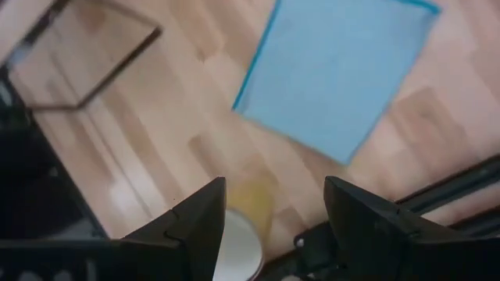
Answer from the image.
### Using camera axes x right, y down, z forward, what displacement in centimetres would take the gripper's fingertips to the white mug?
-2.3, 8.2, 12.7

